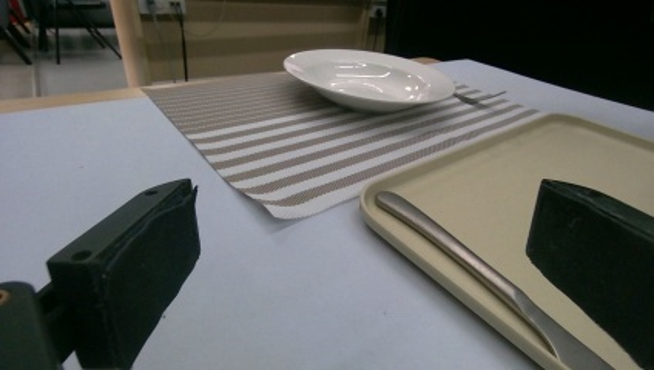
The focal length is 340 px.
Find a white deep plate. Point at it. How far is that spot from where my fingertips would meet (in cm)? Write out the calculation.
Where the fingertips would meet: pixel (356, 190), depth ≈ 11.2 cm
White deep plate: pixel (370, 80), depth ≈ 47.6 cm
Forward = object depth - fingertip depth = 47.6 - 11.2 = 36.4 cm
Right of the fingertips ≈ 5.3 cm
Down from the fingertips ≈ -15.0 cm
Total distance = sqrt(forward^2 + right^2 + down^2) = sqrt(36.4^2 + 5.3^2 + (-15.0)^2) = 39.7 cm
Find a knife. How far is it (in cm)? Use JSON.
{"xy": [571, 350], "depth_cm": 15.3}
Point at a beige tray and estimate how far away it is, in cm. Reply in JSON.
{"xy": [472, 188], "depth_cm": 27.2}
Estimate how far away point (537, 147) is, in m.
0.36
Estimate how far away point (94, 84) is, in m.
2.22
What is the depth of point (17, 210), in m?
0.20
